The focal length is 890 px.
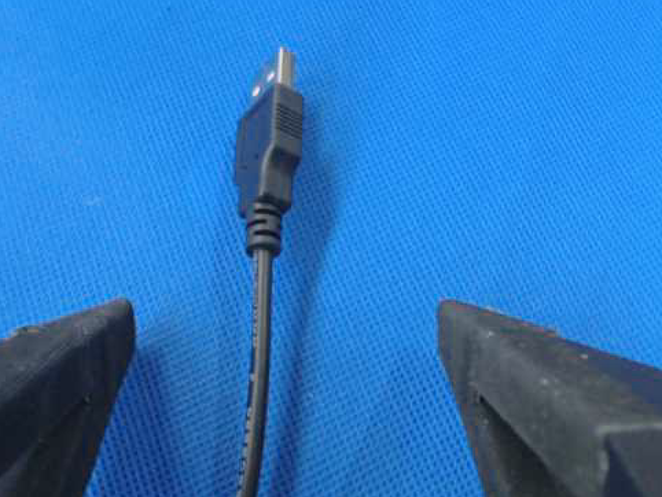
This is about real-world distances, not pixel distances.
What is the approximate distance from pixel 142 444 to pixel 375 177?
74mm

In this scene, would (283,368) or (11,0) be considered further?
(11,0)

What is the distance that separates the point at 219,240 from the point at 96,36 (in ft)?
0.200

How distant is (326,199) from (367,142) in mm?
18

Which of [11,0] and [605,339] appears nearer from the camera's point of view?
[605,339]

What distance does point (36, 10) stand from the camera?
207mm

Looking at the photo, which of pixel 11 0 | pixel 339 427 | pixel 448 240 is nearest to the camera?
pixel 339 427

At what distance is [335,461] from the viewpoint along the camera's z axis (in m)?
0.161

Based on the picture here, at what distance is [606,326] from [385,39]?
0.272ft

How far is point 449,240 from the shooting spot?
0.609ft

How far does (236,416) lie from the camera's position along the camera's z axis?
163 mm

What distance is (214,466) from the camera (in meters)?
0.158

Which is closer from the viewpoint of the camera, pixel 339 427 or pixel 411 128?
pixel 339 427

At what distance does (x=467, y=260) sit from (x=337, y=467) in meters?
0.051

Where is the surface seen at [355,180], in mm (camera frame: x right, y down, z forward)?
(5, -14, 191)

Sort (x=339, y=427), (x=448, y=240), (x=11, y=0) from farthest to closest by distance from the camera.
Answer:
(x=11, y=0) > (x=448, y=240) > (x=339, y=427)

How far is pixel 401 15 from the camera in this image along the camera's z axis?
8.46 inches

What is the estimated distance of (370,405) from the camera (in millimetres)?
167

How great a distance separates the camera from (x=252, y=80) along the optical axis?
202 mm

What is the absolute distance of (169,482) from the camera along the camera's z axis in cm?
15.6

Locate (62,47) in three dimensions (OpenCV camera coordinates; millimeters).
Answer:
(-61, -46, 202)

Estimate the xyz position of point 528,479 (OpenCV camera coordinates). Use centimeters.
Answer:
(2.8, 3.3, 12.6)

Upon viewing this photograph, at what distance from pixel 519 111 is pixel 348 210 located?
0.048m
